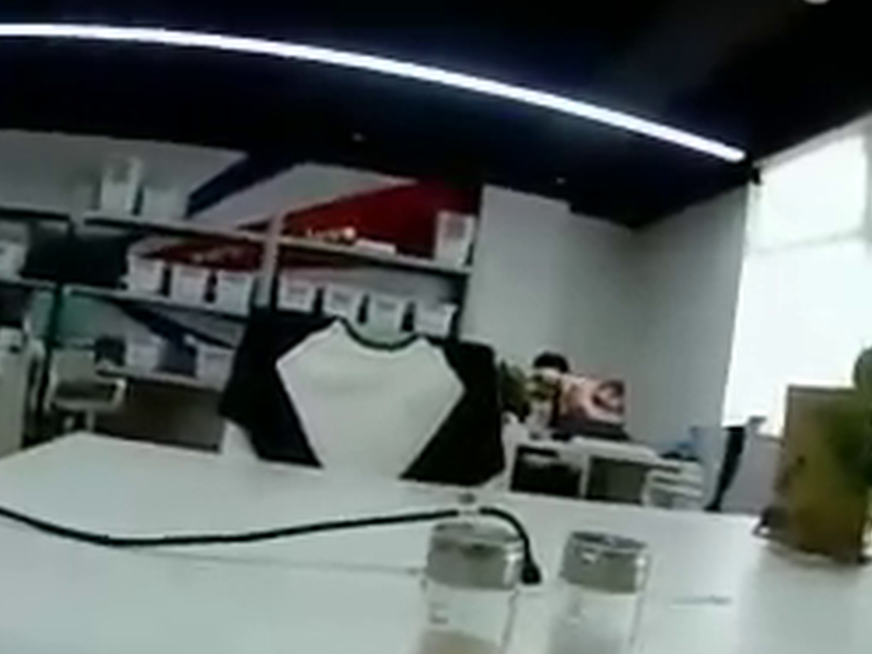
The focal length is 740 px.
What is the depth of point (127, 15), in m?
3.406
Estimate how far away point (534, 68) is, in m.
3.818
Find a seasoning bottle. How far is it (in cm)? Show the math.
Position in the image: (471, 575)
Edge pixels: (426, 613), (512, 625)
Apparent size = sqrt((512 - 426)**2 + (625 - 613)**2) = 87 px
Real size ~ 4.1 cm
Distance from the camera = focal length * real size / apparent size = 740 * 4.1 / 87 = 34.9 cm
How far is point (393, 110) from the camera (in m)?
4.764
